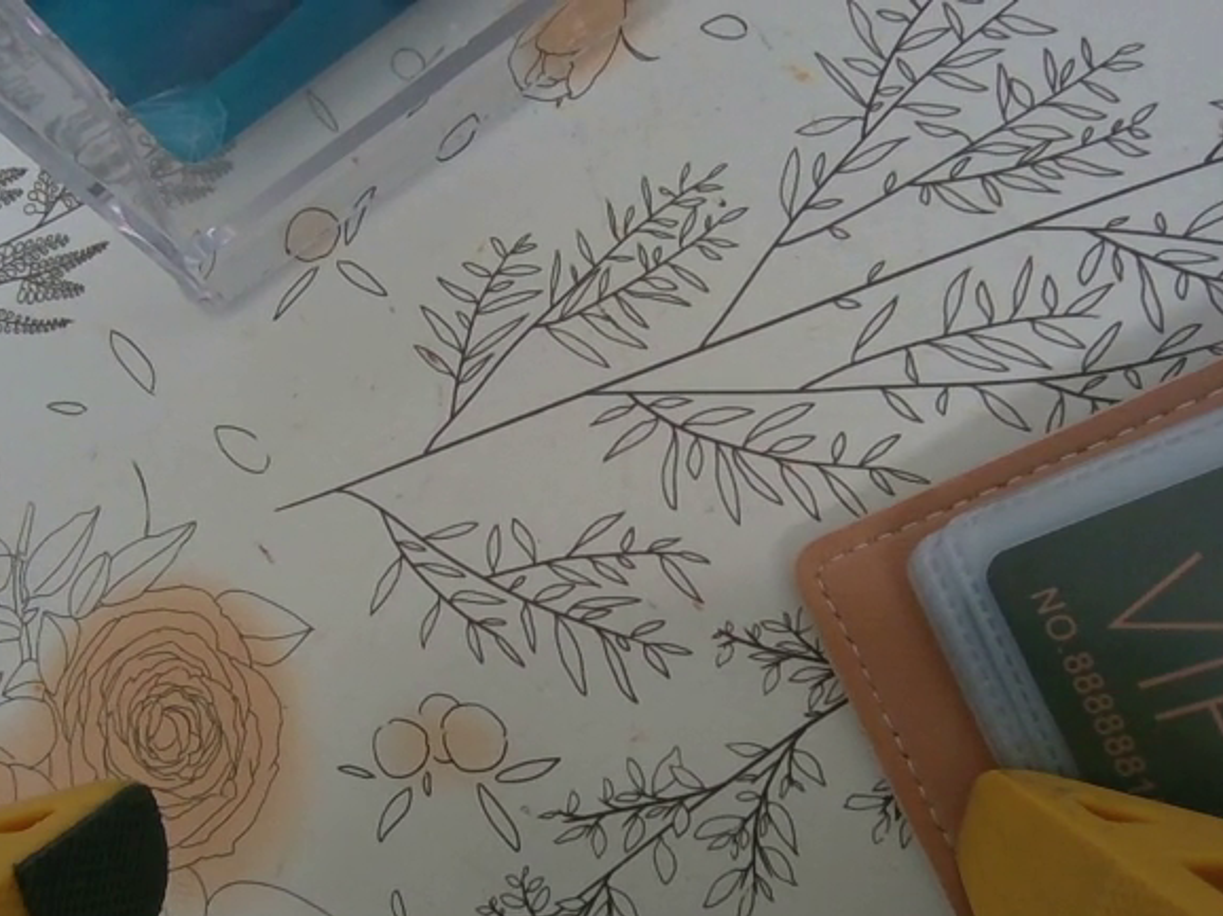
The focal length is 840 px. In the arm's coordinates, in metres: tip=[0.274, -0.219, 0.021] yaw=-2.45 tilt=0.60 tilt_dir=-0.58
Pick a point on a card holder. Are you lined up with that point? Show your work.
Card holder: at (883, 650)
Going straight down, the gripper lands at: (584, 790)
Offset right in the image ≈ 0.037 m
Offset up in the image ≈ 0.018 m
Image right, in the arm's axes = (cos(yaw), sin(yaw)) = (cos(-2.45), sin(-2.45)) = (-0.770, -0.638)
Image up, in the arm's axes = (-sin(yaw), cos(yaw)) = (0.638, -0.770)
Move = offset right × image right + offset up × image up = 0.037 × (-0.770, -0.638) + 0.018 × (0.638, -0.770) = (-0.017, -0.037) m
New position = tip + move = (0.274, -0.219) + (-0.017, -0.037) = (0.257, -0.256) m
Distance to move = √((-0.017)² + (-0.037)²) = 0.041 m
Lined up (within 0.02 m)? 0.041 ≥ 0.02, so no
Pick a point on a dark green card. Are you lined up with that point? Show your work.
Dark green card: at (1114, 601)
Going straight down, the gripper lands at: (584, 790)
Offset right in the image ≈ 0.060 m
Offset up in the image ≈ 0.023 m
Image right, in the arm's axes = (cos(yaw), sin(yaw)) = (cos(-2.45), sin(-2.45)) = (-0.770, -0.638)
Image up, in the arm's axes = (-sin(yaw), cos(yaw)) = (0.638, -0.770)
Move = offset right × image right + offset up × image up = 0.060 × (-0.770, -0.638) + 0.023 × (0.638, -0.770) = (-0.032, -0.056) m
New position = tip + move = (0.274, -0.219) + (-0.032, -0.056) = (0.242, -0.275) m
Distance to move = √((-0.032)² + (-0.056)²) = 0.064 m
Lined up (within 0.02 m)? 0.064 ≥ 0.02, so no
